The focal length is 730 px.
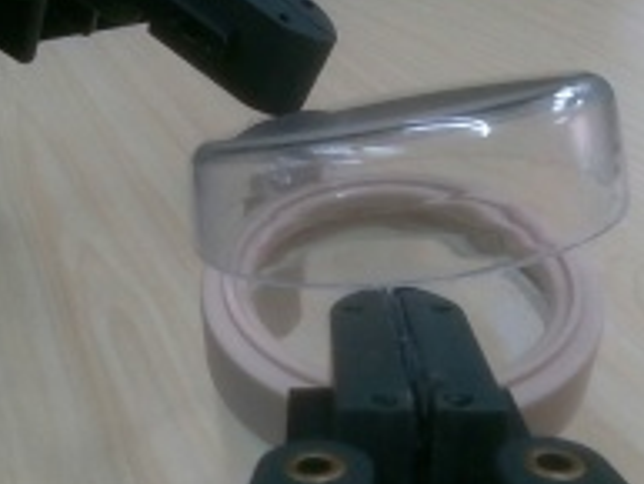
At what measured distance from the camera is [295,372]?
0.331 feet

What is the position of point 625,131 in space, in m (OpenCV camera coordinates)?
(0.162, -0.058, 0.392)

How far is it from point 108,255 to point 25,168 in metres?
0.089

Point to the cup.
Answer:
[412,211]

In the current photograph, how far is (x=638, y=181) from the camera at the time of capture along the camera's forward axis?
35.1 cm

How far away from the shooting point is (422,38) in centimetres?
49.3

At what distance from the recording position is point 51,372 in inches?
9.74

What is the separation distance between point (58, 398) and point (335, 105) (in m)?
0.238

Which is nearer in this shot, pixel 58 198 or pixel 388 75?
pixel 58 198

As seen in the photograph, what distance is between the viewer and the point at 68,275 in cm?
29.0

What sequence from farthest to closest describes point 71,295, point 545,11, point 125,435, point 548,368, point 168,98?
point 545,11
point 168,98
point 71,295
point 125,435
point 548,368

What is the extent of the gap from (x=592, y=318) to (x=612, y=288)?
0.546 ft

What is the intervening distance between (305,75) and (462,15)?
397 mm

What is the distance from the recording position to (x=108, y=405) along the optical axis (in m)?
0.236

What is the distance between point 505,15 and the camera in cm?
53.1

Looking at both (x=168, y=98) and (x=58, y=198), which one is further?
(x=168, y=98)

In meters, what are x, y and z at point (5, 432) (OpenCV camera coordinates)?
(-0.101, 0.060, 0.226)

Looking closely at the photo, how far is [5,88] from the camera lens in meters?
0.430
